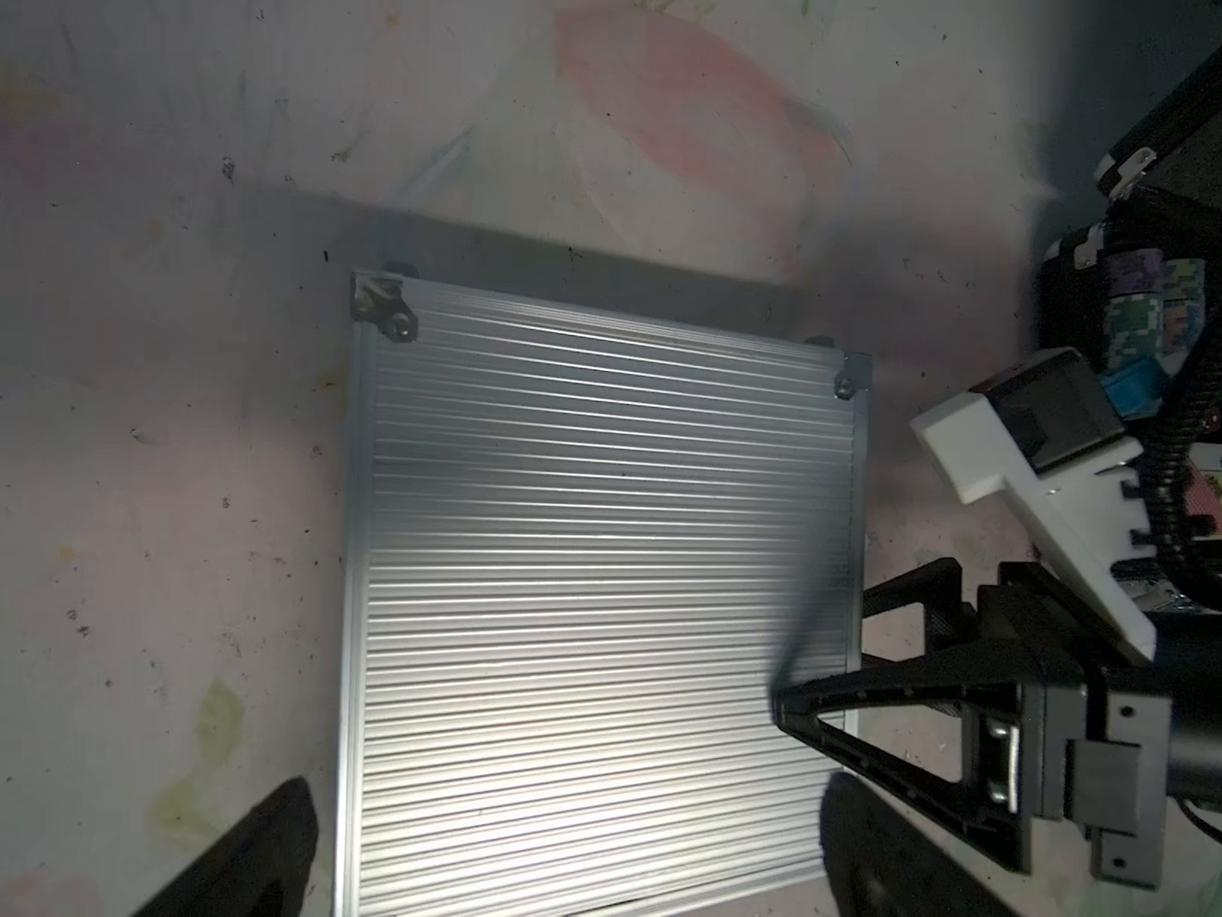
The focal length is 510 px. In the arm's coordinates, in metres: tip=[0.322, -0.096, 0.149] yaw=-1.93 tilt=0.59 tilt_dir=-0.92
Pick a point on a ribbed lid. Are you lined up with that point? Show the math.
Ribbed lid: at (604, 594)
Spot straight below the gripper: (491, 635)
Gap right in the image: about 0.042 m
Gap up in the image: about 0.010 m
Image right, in the arm's axes = (cos(yaw), sin(yaw)) = (cos(-1.93), sin(-1.93)) = (-0.352, -0.936)
Image up, in the arm's axes = (-sin(yaw), cos(yaw)) = (0.936, -0.352)
Move = gap right * image right + gap up * image up = 0.042 * (-0.352, -0.936) + 0.010 * (0.936, -0.352) = (-0.005, -0.043) m
New position = tip + move = (0.322, -0.096) + (-0.005, -0.043) = (0.317, -0.139) m
Length of the move = sqrt((-0.005)^2 + (-0.043)^2) = 0.043 m
Lined up (within 0.02 m)? 0.043 >= 0.02, so no
